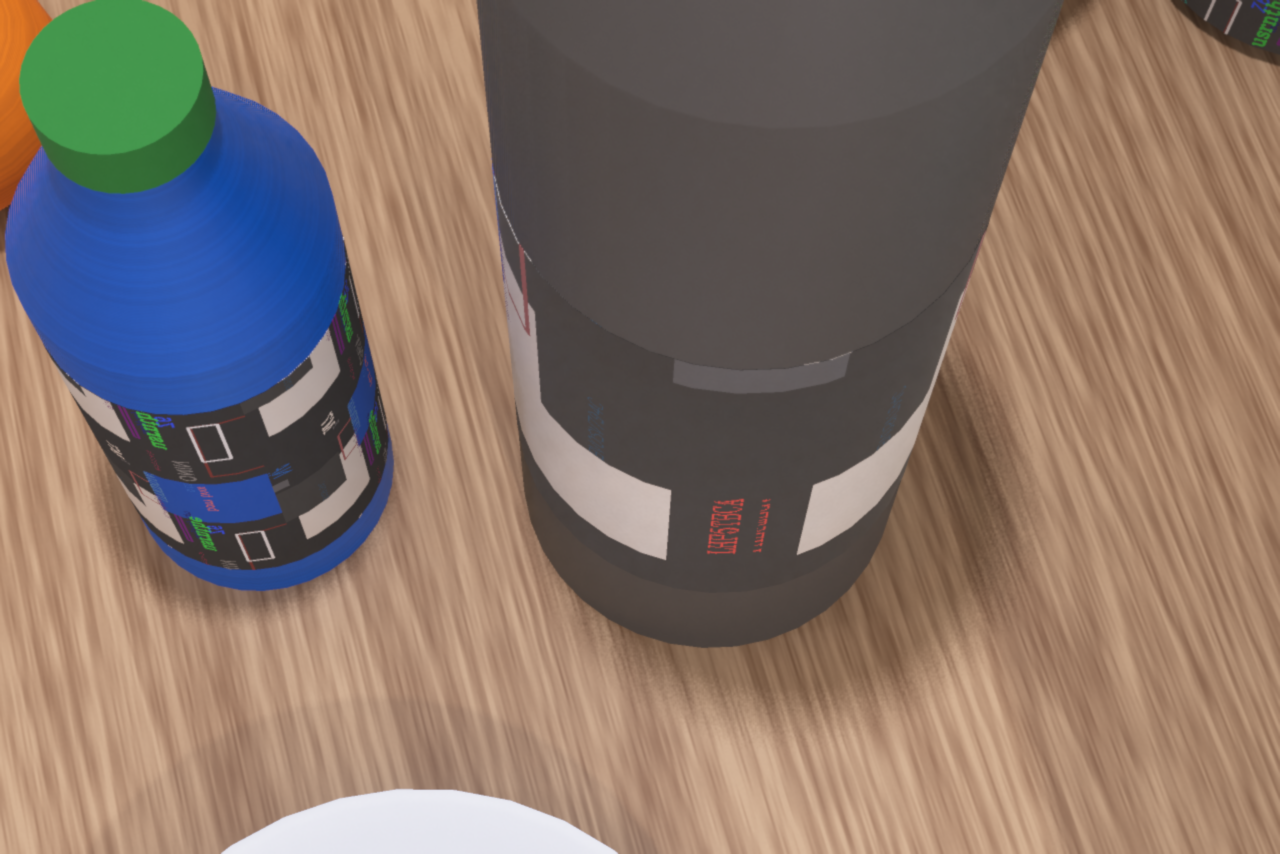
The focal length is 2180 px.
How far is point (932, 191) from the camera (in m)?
0.319
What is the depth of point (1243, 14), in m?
0.552
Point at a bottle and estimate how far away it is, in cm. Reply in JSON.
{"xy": [197, 301], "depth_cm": 38.6}
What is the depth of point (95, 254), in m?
0.379
